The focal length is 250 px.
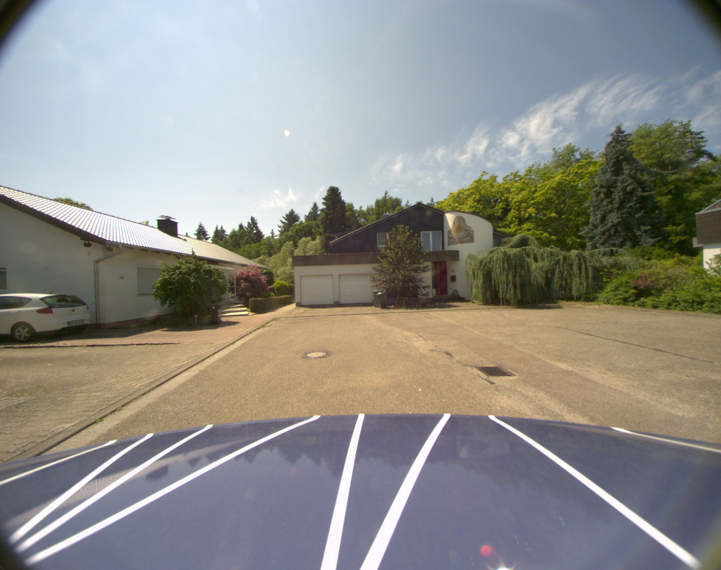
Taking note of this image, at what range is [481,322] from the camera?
10055 mm

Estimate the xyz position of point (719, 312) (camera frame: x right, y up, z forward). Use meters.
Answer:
(12.21, -0.84, 8.65)

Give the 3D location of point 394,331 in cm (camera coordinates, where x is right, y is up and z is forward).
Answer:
(115, -156, 902)

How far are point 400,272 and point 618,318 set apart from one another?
9.86m

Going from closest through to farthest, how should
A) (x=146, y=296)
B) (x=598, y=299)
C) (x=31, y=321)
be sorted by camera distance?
(x=31, y=321) < (x=146, y=296) < (x=598, y=299)

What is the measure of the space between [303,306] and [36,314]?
11648 millimetres

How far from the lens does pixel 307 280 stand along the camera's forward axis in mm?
17927

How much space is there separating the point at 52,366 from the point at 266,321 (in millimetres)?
7257

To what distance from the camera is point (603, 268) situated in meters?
13.9

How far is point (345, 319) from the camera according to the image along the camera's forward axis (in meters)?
12.7

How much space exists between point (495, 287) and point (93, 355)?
56.5 ft

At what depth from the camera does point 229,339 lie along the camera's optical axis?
8760 mm

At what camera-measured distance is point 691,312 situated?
374 inches

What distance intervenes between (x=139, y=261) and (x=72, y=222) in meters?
2.72

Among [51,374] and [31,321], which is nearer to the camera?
[51,374]

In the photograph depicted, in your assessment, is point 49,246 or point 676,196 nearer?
point 49,246

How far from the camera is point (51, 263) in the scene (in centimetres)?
1039

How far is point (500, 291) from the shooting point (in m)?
13.3

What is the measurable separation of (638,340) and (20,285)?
21484 mm

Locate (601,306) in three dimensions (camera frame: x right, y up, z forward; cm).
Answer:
(1137, -89, 1202)

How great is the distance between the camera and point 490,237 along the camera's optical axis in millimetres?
17942

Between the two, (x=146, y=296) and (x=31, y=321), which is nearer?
(x=31, y=321)

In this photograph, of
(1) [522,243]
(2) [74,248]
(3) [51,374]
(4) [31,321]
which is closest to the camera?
(3) [51,374]
